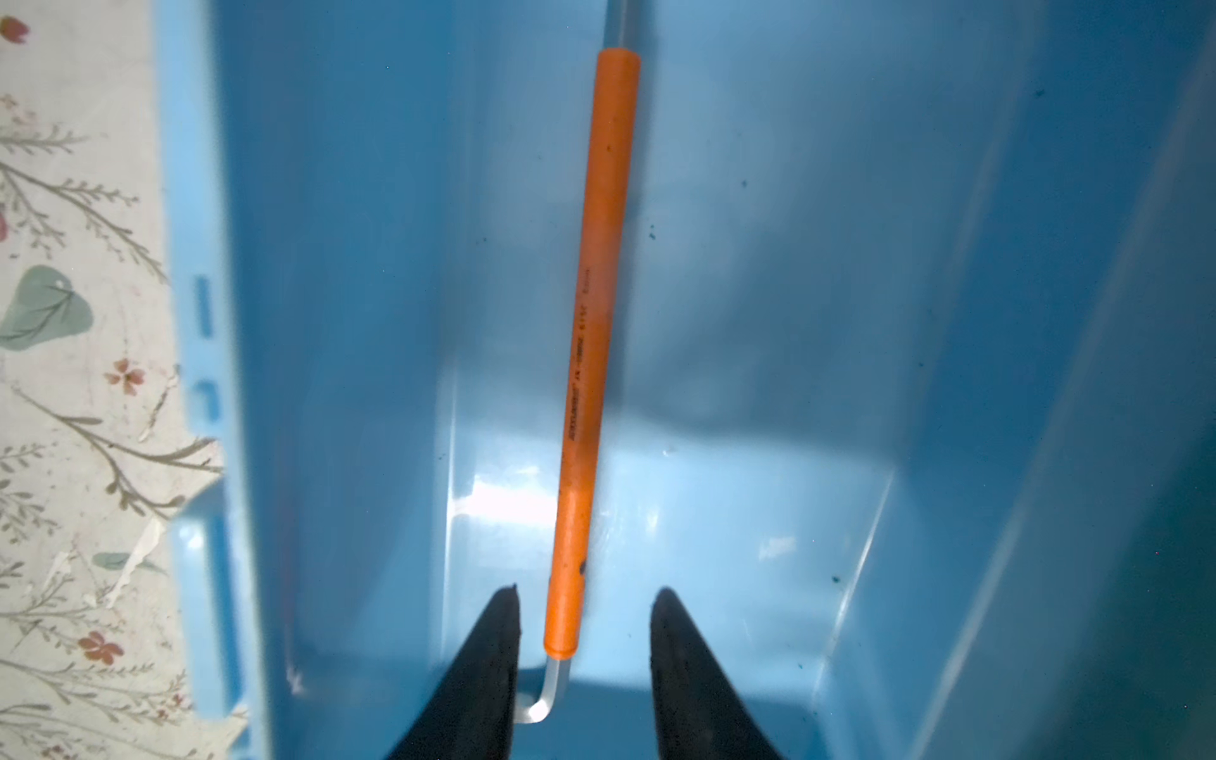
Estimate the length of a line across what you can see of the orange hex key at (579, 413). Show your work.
Physical span ≈ 19.6 cm
Edges: (541, 720), (626, 49)
Apparent span = sqrt((626 - 541)^2 + (720 - 49)^2) = 676 px
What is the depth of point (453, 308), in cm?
11.7
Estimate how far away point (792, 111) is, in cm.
10.6
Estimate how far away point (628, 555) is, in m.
0.14
